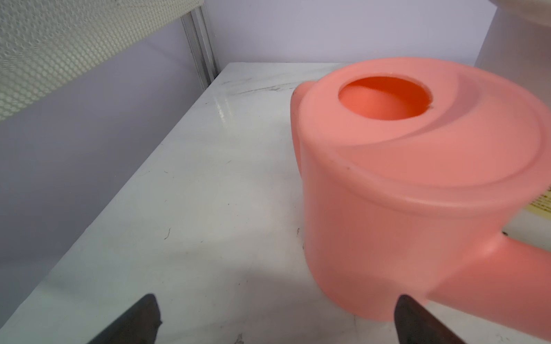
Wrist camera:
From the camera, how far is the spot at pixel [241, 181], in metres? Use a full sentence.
Relative to the camera, the spot at pixel [241, 181] sits at a depth of 0.247 metres.
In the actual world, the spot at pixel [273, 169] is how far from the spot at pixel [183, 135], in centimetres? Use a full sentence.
As the crow flies, the spot at pixel [273, 169] to the spot at pixel [183, 135] is 14.6 centimetres.
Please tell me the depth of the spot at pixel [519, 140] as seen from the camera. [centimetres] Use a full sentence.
The spot at pixel [519, 140] sits 7.5 centimetres from the camera.
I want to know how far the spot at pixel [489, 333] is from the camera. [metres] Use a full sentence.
The spot at pixel [489, 333] sits 0.135 metres from the camera.
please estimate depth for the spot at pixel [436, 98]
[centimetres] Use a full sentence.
The z-distance from the camera to the spot at pixel [436, 98] is 9.8 centimetres.
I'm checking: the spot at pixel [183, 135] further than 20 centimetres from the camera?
yes
